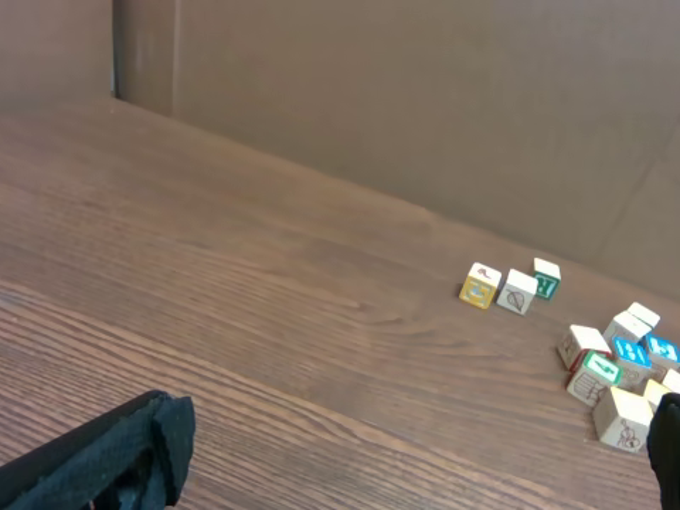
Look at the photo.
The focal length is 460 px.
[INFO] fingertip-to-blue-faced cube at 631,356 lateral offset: 19.9 centimeters right
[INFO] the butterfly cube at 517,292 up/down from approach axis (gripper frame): 16.2 centimeters down
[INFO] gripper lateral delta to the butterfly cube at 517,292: 11.4 centimeters right
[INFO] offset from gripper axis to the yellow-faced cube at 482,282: 7.6 centimeters right, 14.7 centimeters down
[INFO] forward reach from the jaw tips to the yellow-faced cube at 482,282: 31.9 centimeters
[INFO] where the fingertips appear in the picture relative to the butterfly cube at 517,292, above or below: below
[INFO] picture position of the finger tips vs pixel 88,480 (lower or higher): higher
